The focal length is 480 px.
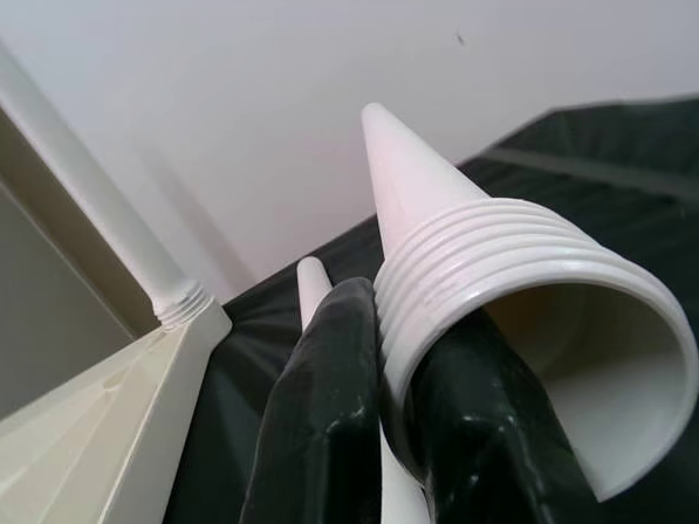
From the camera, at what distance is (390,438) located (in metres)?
0.067

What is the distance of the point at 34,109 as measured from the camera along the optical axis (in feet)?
1.271

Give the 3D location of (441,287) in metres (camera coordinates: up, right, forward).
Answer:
(-0.003, 0.013, 0.066)

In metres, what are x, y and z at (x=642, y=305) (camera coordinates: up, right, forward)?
(-0.007, 0.044, 0.072)

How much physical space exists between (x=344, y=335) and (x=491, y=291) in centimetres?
2.0

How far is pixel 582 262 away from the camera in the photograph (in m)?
0.063

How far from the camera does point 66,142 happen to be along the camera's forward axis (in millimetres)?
402

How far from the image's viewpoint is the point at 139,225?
440 mm

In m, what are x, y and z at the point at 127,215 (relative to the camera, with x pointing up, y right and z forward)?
(0.042, -0.202, 0.432)

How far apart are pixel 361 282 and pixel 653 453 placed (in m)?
0.051

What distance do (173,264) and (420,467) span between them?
435mm

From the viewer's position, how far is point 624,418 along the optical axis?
7.6 centimetres

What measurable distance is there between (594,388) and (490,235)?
3.6cm

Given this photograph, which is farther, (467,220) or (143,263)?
(143,263)

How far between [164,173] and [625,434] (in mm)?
733

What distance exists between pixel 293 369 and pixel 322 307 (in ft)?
0.049

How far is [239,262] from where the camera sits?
0.763 metres

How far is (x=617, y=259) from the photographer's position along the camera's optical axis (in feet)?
0.212

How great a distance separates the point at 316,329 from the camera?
0.068 meters

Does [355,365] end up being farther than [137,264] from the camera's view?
No
